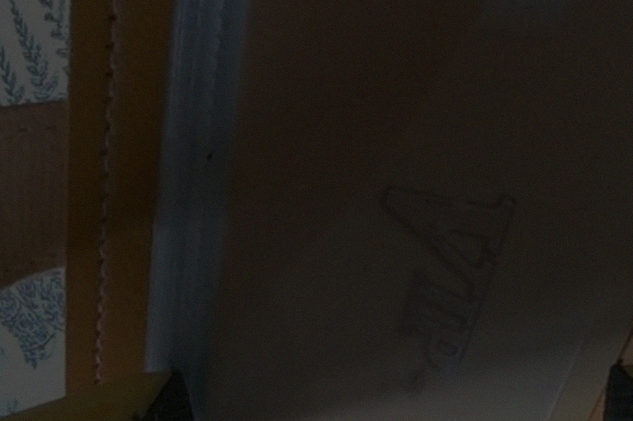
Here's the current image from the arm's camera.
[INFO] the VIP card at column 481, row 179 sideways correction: 0.9 centimeters to the right
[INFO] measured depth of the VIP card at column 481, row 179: 8.0 centimeters
